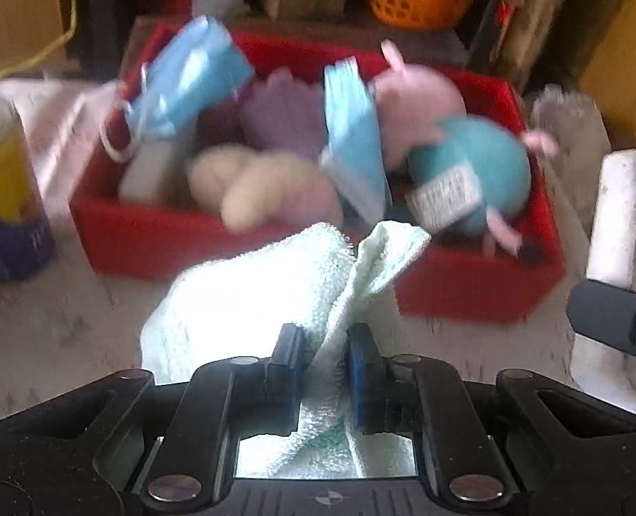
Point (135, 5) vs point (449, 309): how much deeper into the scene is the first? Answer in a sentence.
Depth difference is 332 millimetres.
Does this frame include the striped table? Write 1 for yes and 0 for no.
0
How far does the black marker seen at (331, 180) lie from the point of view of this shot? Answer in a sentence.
I can't find the black marker in this picture.
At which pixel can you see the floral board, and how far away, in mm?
There isn't a floral board in this view.
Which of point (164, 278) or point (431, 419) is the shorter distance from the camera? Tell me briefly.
Point (431, 419).
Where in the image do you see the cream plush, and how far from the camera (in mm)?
(261, 182), 246 millimetres
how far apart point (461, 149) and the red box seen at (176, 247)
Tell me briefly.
Just about 175 millimetres.
